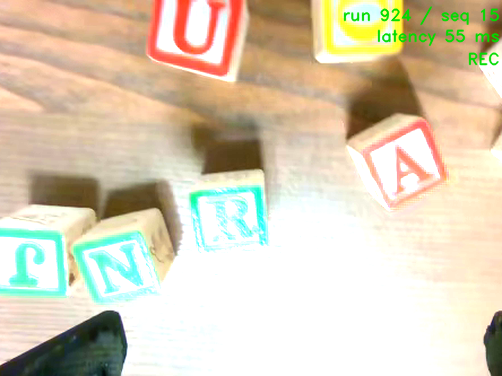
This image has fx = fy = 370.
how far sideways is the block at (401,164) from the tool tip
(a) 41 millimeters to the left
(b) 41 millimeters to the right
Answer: b
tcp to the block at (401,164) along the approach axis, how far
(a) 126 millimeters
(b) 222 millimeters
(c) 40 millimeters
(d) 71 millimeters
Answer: d
